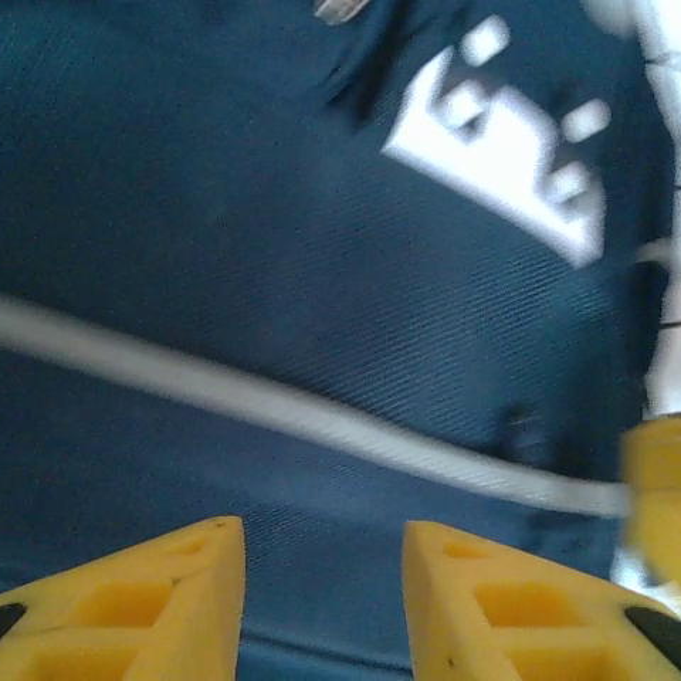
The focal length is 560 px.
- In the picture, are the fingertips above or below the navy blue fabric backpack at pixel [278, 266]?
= below
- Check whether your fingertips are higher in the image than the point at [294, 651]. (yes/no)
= yes
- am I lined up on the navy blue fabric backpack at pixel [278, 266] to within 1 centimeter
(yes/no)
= no
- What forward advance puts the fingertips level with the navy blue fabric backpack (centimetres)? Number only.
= 10
